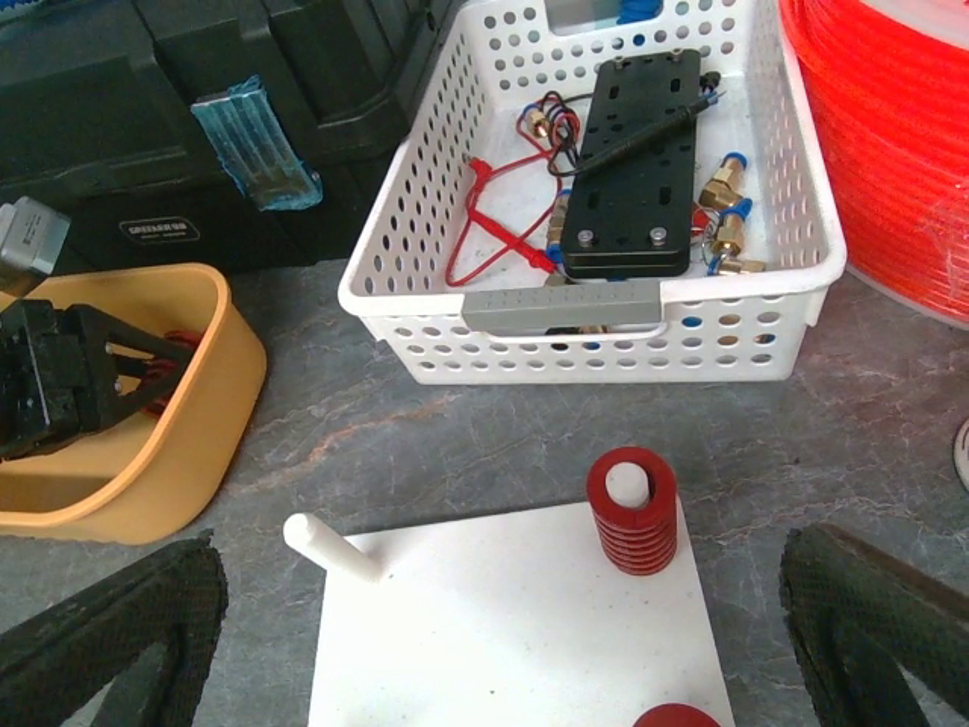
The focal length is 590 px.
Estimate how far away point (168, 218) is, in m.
0.386
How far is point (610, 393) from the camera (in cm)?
29.4
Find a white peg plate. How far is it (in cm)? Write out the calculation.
Pixel: (515, 636)
Endpoints: (319, 624), (705, 613)
Apparent span = √((705 − 319)² + (624 − 613)²) = 386 px
Real span ≈ 15.6 cm
Distance from the camera = focal length × real span ÷ apparent span = 590 × 15.6 ÷ 386 = 23.8 cm
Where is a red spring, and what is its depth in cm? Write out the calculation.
Pixel: (635, 515)
Endpoints: (592, 511), (676, 511)
Apparent span = 676 − 592 = 84 px
Real span ≈ 2.7 cm
Distance from the camera = focal length × real span ÷ apparent span = 590 × 2.7 ÷ 84 = 19.0 cm
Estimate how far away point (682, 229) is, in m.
0.304
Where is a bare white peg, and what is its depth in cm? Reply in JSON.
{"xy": [336, 549], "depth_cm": 22.8}
